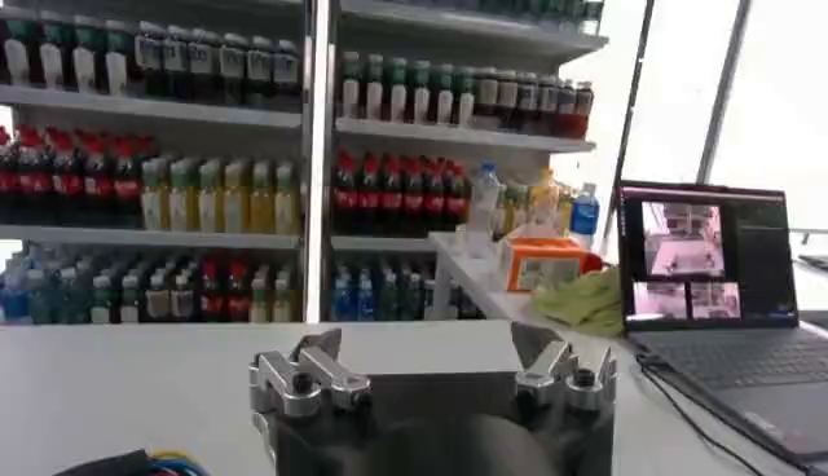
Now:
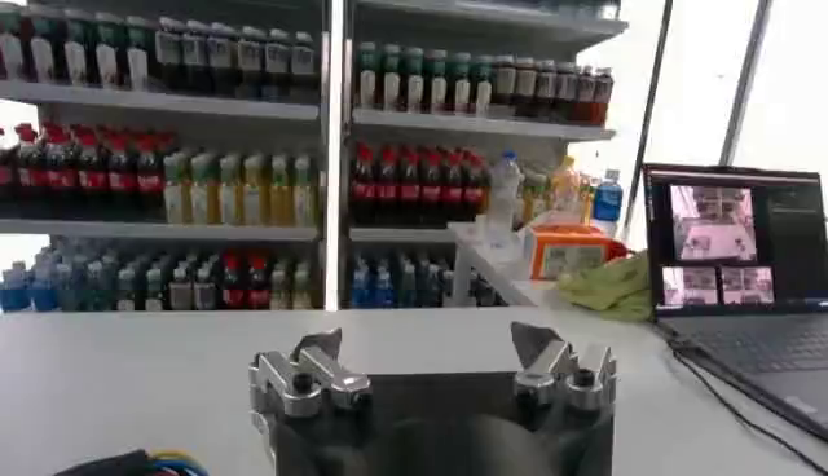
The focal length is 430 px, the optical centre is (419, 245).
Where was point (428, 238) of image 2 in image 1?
[409, 248]
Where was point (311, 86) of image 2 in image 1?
[293, 93]
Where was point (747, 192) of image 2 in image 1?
[715, 209]
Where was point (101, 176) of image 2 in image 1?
[76, 181]
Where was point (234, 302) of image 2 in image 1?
[213, 309]
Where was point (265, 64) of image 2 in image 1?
[247, 71]
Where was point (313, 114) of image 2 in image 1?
[295, 122]
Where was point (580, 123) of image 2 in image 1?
[560, 135]
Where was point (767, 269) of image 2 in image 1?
[734, 285]
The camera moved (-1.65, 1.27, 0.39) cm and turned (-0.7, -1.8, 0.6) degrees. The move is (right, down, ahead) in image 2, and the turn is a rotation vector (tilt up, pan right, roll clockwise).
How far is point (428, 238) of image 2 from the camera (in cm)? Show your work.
Same point in image 1: (409, 248)
Lens distortion: small
With the camera's turn undone = (409, 248) rotated by (0.7, 1.8, -0.6) degrees = (423, 243)
Disparity in x = 423 - 428 = -5 px, too small to triangulate
Estimated depth ≈ 137.4 cm
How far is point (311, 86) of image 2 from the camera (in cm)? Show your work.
Same point in image 1: (293, 93)
Lens distortion: small
With the camera's turn undone = (293, 93) rotated by (0.7, 1.8, -0.6) degrees = (305, 90)
Disparity in x = 305 - 311 = -6 px, too small to triangulate
Estimated depth ≈ 127.0 cm
